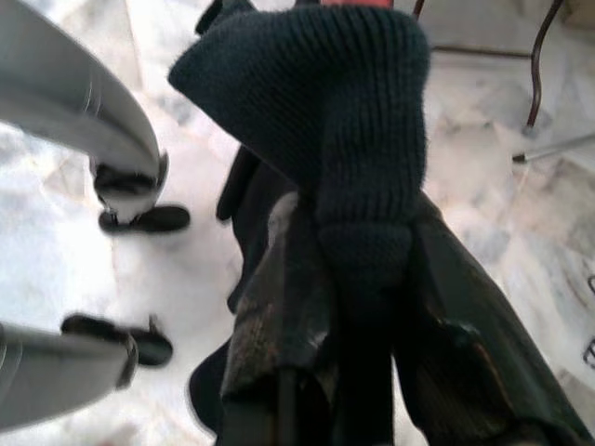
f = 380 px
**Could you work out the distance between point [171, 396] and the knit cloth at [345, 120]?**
distance from point [171, 396] to the knit cloth at [345, 120] is roughly 78.7 centimeters

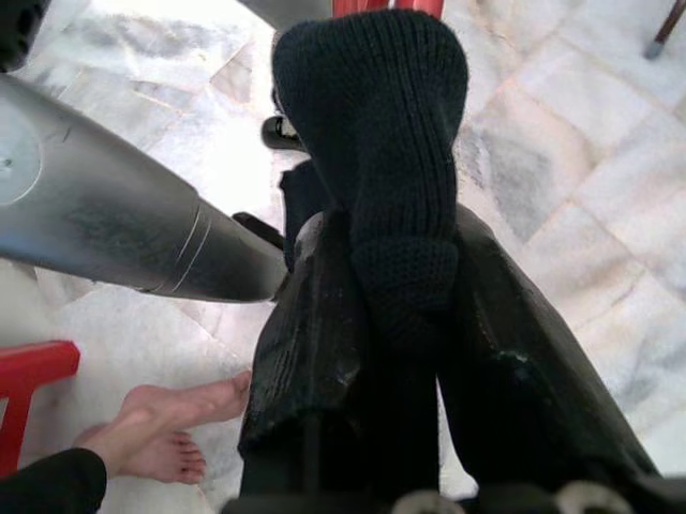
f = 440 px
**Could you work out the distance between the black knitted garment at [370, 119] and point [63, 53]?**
distance from the black knitted garment at [370, 119] to point [63, 53] is roughly 111.4 centimeters

